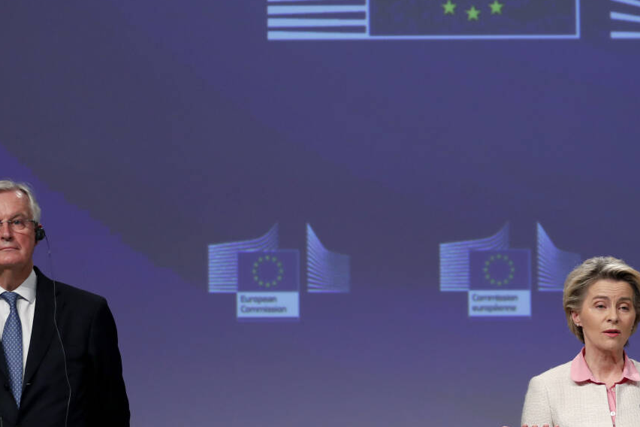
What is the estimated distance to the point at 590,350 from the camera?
629 centimetres

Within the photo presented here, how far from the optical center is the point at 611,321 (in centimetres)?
616

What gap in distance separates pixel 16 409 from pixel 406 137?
14.9 ft

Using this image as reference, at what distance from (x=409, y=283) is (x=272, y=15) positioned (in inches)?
55.4

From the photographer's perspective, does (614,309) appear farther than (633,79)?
No

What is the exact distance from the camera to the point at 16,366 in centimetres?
626

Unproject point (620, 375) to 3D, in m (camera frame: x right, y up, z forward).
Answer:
(0.84, -0.45, 6.19)

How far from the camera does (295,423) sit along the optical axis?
33.5ft

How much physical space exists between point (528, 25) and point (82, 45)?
82.5 inches

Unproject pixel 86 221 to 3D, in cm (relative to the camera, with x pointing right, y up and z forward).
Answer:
(-108, -4, 1024)

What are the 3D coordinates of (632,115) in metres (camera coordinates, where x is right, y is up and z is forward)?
(1.49, 0.47, 10.53)

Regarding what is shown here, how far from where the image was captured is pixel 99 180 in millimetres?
10253

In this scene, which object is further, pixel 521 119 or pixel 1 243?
pixel 521 119

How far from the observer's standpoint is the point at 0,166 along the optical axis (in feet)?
33.4

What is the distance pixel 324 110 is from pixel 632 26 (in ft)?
5.02

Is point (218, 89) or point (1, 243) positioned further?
point (218, 89)

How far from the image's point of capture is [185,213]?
1027 centimetres

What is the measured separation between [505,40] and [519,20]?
0.38ft

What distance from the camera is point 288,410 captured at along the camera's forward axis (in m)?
10.2

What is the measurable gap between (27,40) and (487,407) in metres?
2.73

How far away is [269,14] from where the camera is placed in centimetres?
1036
